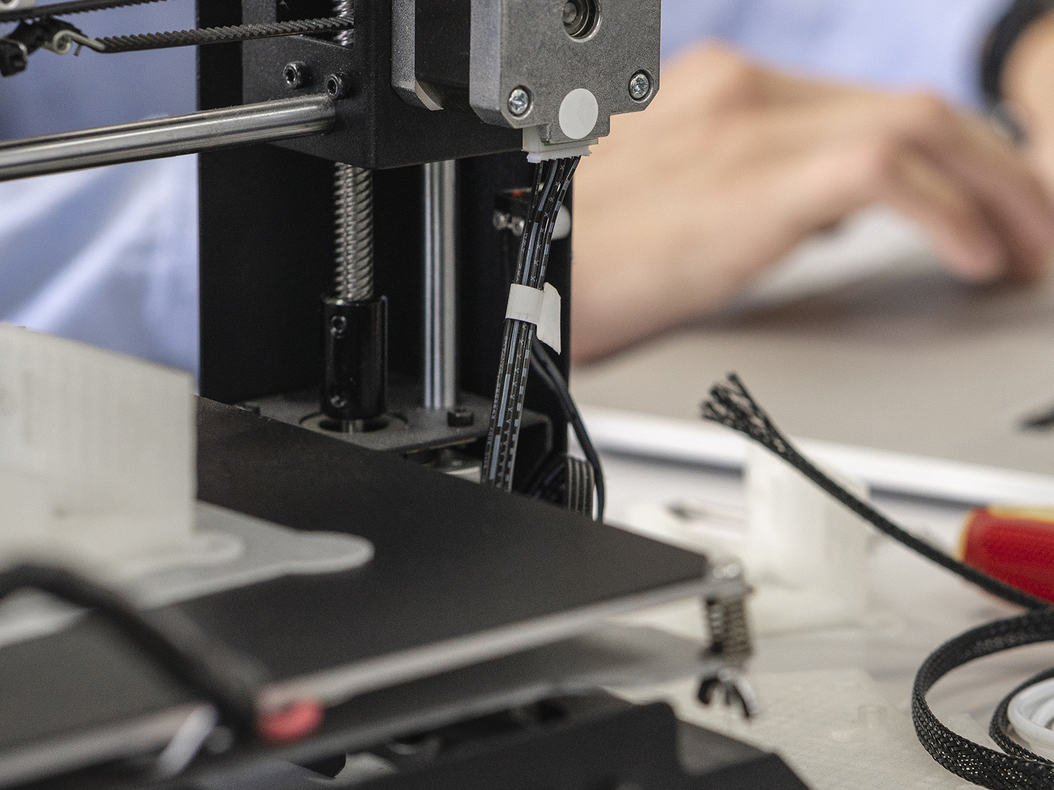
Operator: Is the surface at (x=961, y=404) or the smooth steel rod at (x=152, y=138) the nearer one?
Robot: the smooth steel rod at (x=152, y=138)
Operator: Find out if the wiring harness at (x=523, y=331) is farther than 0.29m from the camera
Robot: yep
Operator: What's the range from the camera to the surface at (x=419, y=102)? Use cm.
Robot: 69.5cm
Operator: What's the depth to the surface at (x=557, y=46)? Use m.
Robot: 0.677m
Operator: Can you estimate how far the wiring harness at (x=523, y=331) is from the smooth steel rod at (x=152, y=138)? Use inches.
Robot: 3.6in
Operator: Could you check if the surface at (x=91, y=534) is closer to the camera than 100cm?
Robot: yep
